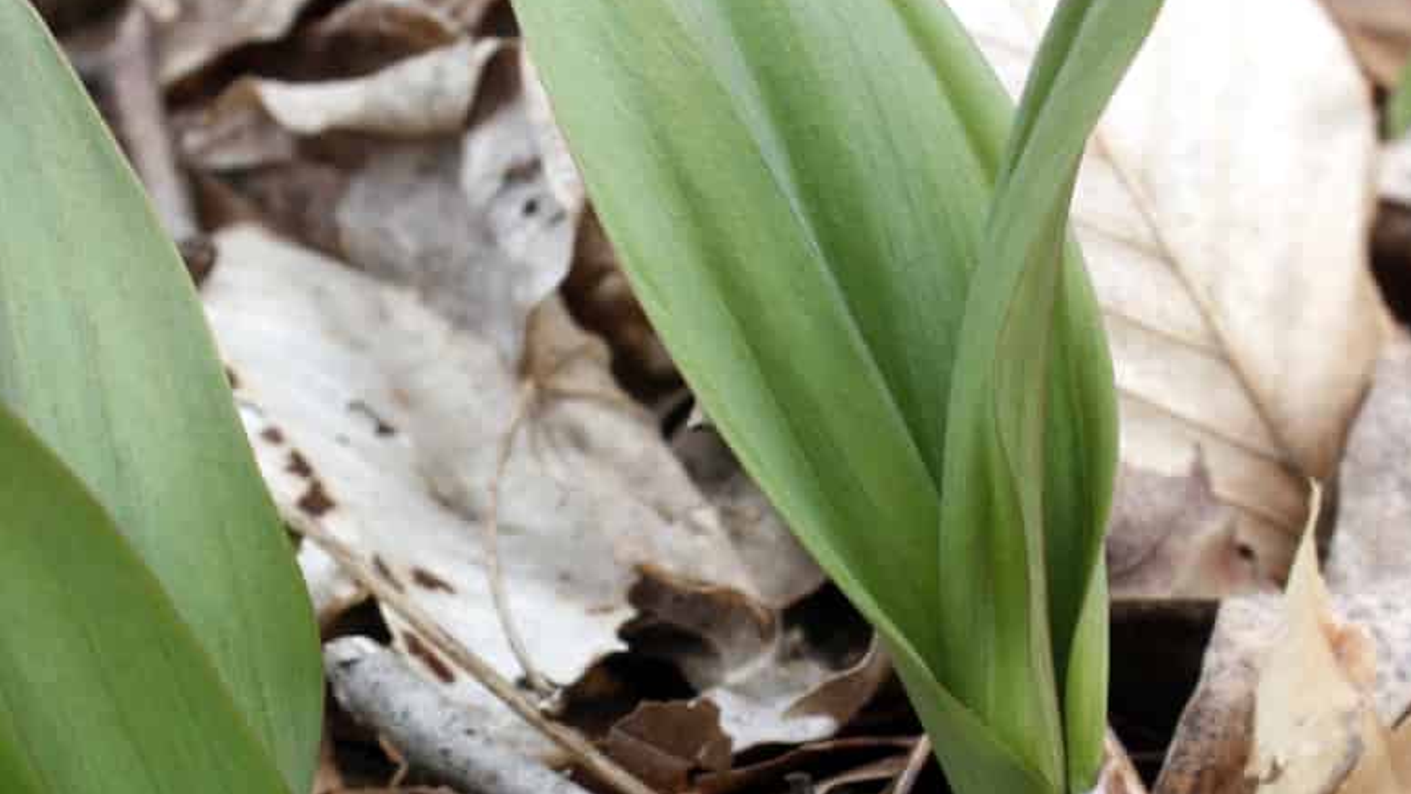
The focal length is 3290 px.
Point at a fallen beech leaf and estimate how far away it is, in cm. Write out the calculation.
Pixel: (438, 470)
Opposite edges: (209, 279), (831, 725)
Span in the image = sqrt((831 - 209)^2 + (725 - 279)^2) = 765 px
Real span: about 7.7 cm
Distance = focal length * real span / span in the image = 3290 * 7.7 / 765 = 33.1 cm
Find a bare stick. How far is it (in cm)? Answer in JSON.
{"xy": [572, 745], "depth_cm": 27.7}
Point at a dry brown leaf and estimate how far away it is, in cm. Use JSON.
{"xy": [1377, 584], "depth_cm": 31.0}
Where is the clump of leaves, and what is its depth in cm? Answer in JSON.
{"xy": [843, 184], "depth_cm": 25.2}
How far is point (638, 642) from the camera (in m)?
0.32
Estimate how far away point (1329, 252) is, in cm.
34.5
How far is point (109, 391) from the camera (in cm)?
24.1
